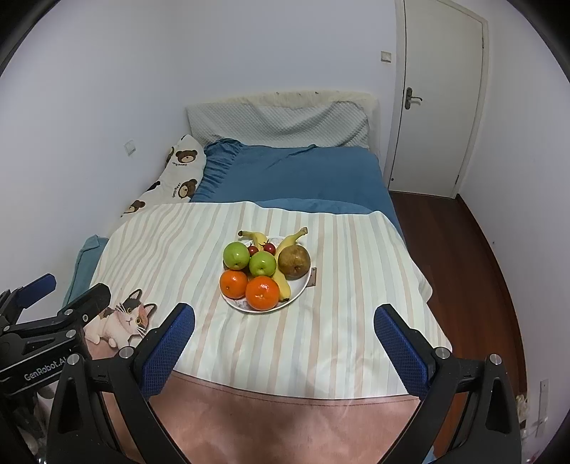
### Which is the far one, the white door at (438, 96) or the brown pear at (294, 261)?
the white door

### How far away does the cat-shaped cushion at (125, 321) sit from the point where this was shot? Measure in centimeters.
about 38.7 cm

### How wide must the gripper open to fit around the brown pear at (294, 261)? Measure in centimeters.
about 6.4 cm

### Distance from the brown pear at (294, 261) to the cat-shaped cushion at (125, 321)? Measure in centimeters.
about 41.2 cm

